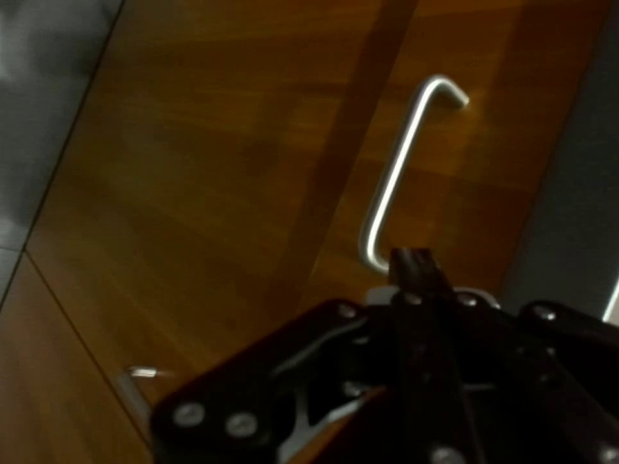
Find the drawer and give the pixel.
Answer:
(483, 160)

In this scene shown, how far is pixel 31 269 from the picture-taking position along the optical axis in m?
0.757

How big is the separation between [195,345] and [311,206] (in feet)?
0.513

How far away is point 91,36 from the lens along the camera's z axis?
2.750ft

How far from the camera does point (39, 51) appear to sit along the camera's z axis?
2.625ft

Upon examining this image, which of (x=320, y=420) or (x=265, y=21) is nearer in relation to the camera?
(x=320, y=420)

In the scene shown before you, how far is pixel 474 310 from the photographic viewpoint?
121 mm

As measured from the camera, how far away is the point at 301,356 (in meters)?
0.102

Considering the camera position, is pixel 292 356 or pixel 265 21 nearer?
pixel 292 356

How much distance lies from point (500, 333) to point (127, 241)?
48.9 centimetres

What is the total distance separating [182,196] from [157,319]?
0.119 meters

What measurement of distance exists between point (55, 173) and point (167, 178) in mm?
410

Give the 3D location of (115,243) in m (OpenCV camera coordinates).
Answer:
(-0.221, 0.013, 0.550)

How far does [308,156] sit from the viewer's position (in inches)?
13.67

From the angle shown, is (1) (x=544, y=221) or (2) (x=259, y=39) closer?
(1) (x=544, y=221)

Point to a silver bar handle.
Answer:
[396, 167]

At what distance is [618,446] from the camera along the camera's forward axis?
6.9 centimetres

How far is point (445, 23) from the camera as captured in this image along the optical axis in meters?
0.276

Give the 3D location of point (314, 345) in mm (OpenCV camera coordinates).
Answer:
(1, 25, 106)
